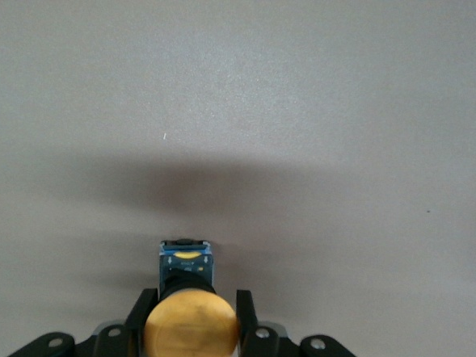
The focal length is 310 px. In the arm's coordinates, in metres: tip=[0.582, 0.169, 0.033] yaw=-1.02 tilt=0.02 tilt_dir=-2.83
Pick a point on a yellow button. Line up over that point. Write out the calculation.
Yellow button: pixel (191, 334)
Where the gripper would land: (198, 308)
Error right in the picture ≈ -0.001 m
Error up in the picture ≈ 0.009 m (measured in the arm's xy plane; from this camera angle, the point appears below the landing spot)
Picture right, in the arm's axes = (cos(yaw), sin(yaw)) = (cos(-1.02), sin(-1.02)) = (0.523, -0.852)
Picture up, in the arm's axes = (-sin(yaw), cos(yaw)) = (0.852, 0.523)
Move = error right · picture right + error up · picture up = -0.001 · (0.523, -0.852) + 0.009 · (0.852, 0.523) = (0.007, 0.006) m
Target = tip + move = (0.582, 0.169) + (0.007, 0.006) = (0.589, 0.175) m
Distance to move = √(0.007² + 0.006²) = 0.009 m
Lined up before the move (within 0.02 m)? 0.009 < 0.02, so yes
